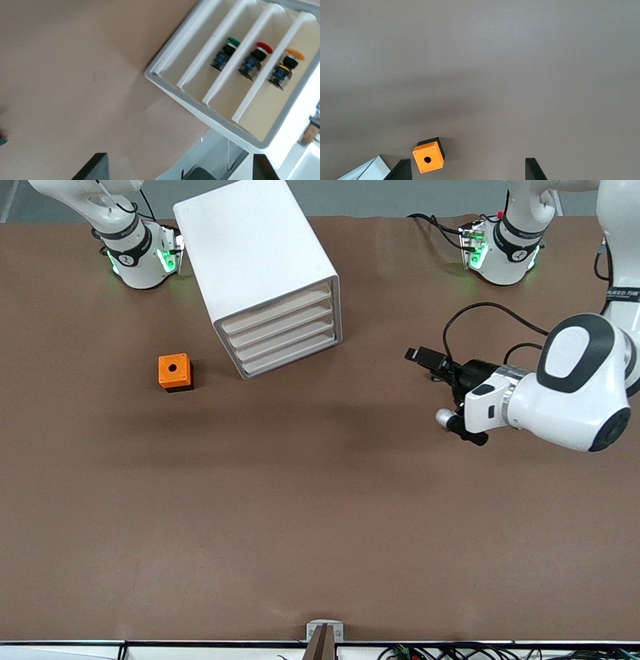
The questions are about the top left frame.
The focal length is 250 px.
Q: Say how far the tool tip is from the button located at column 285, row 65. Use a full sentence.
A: The straight-line distance between the gripper tips and the button located at column 285, row 65 is 365 mm.
